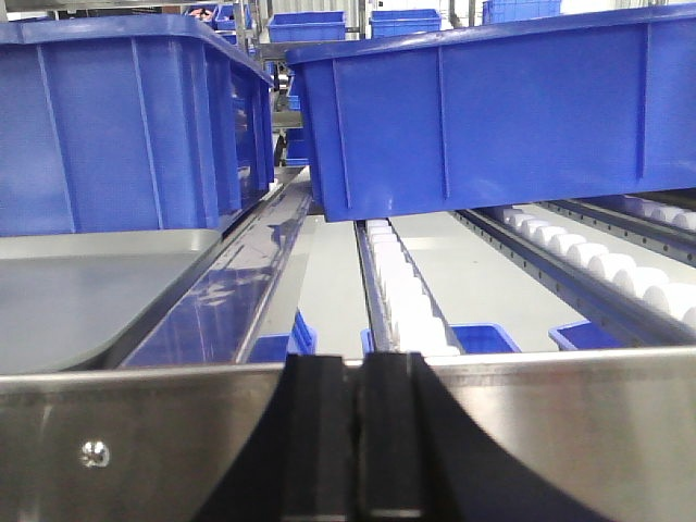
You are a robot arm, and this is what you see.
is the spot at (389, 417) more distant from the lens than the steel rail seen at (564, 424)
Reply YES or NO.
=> NO.
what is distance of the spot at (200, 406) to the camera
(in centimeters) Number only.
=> 16.9
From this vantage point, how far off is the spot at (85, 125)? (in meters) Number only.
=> 0.390
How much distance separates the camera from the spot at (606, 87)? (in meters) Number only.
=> 0.520
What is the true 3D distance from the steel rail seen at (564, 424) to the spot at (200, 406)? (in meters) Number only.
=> 0.113
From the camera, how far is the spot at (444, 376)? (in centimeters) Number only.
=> 16.9
